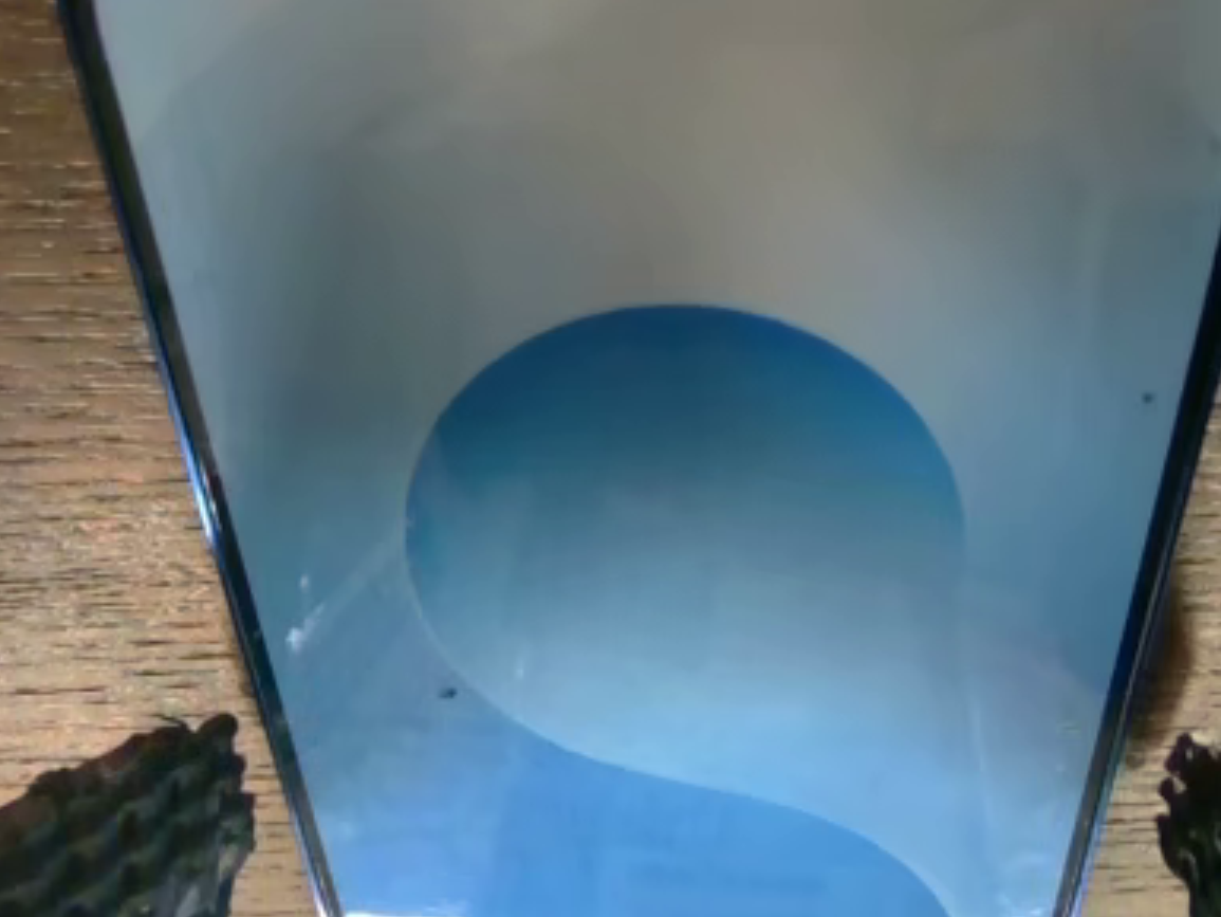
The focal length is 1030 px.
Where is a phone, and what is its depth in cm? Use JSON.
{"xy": [686, 185], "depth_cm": 6.9}
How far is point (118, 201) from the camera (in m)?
0.07
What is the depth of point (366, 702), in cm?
9.1
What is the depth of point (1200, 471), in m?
0.09
